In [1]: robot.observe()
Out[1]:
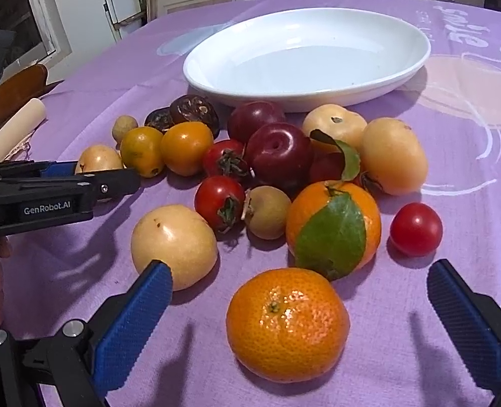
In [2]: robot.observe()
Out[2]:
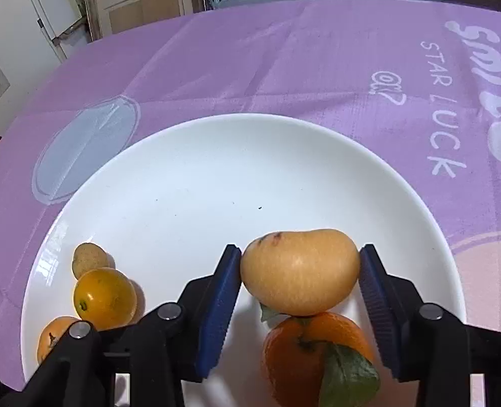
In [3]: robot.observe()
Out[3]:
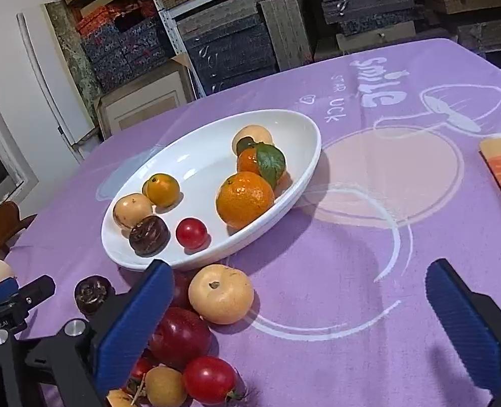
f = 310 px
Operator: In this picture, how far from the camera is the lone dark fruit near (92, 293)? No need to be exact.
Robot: 0.26 m
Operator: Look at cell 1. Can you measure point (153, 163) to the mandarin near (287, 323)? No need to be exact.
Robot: 0.16 m
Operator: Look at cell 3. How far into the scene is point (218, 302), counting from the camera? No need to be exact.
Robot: 0.19 m
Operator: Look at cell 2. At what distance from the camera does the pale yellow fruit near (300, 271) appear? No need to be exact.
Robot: 0.11 m
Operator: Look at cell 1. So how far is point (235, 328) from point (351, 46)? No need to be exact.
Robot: 0.33 m
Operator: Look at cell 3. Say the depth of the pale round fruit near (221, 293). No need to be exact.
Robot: 0.19 m
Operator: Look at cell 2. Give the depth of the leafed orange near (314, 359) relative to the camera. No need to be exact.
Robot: 0.10 m
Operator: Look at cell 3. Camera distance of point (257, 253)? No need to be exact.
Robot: 0.25 m
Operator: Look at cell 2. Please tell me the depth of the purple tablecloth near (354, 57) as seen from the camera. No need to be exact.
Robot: 0.27 m
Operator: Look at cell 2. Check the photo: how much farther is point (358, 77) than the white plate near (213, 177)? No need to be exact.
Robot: 0.05 m
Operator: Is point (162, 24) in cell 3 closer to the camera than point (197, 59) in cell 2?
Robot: no
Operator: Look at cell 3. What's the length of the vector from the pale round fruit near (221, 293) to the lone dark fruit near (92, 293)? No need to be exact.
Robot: 0.15 m
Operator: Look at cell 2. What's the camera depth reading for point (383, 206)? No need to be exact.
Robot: 0.15 m
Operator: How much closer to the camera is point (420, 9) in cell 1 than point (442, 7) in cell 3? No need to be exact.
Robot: 0.42 m
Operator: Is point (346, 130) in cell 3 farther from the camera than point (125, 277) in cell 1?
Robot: yes
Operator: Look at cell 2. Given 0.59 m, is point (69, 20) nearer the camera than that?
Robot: no
